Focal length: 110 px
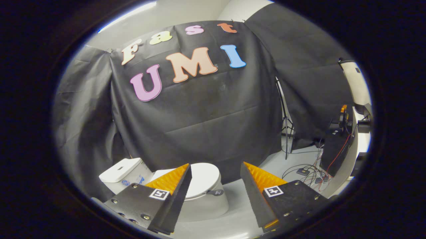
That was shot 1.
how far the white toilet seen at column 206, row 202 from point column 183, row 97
About 82.1 cm

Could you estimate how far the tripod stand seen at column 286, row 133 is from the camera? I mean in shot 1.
About 96.1 cm

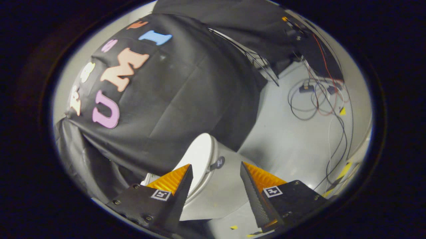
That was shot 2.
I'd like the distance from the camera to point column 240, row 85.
About 84.0 cm

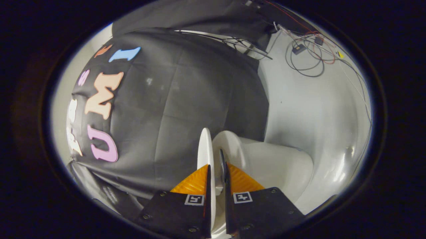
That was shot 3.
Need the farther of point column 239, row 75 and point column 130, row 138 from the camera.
Point column 239, row 75

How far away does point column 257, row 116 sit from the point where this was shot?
About 70.9 cm

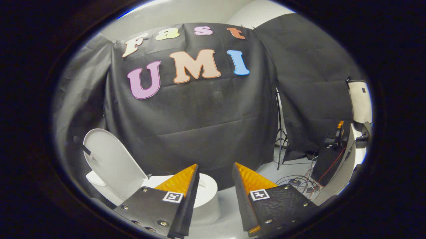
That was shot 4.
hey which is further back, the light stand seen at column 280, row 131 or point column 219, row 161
The light stand seen at column 280, row 131

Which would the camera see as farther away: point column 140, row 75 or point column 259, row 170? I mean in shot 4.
Point column 259, row 170

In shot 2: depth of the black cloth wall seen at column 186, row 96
About 73.9 cm

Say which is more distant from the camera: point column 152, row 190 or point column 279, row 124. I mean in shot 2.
Point column 279, row 124

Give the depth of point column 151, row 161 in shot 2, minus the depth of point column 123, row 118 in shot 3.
25.4 cm

